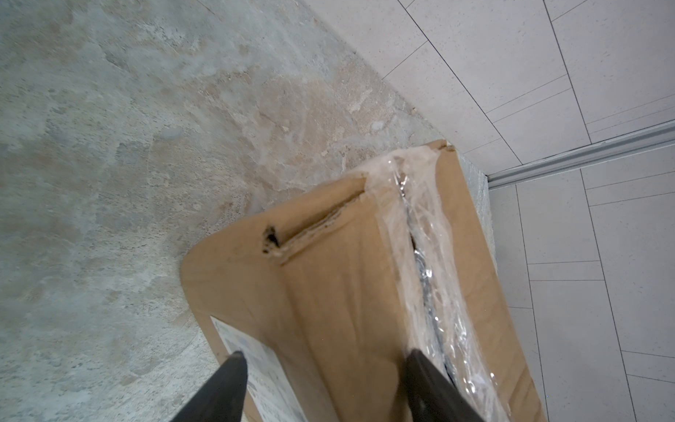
<question>Guess how far the surface at 451,318 is from the lens. (Unit: mm) Just the number.</question>
<answer>110</answer>
<question>Which of the surface at 75,237 and the surface at 553,60 is at the front, depth-wise?</question>
<answer>surface at 75,237</answer>
<question>Judging by depth only, is the surface at 304,52 nearer to the viewer than the surface at 157,129?</question>
<answer>nope</answer>
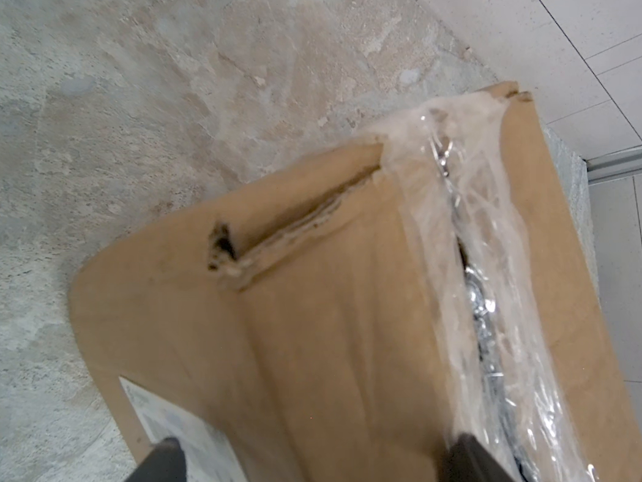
<question>Guess how far the surface at 577,449 is from the lens. (Unit: mm) Just the number.</question>
<answer>122</answer>
<question>Which of the surface at 2,214 and the surface at 588,332 is at the front, depth-wise?</question>
<answer>surface at 588,332</answer>
<question>Judging by depth only, is the surface at 62,127 nearer to the viewer than the surface at 437,451?</question>
<answer>nope</answer>
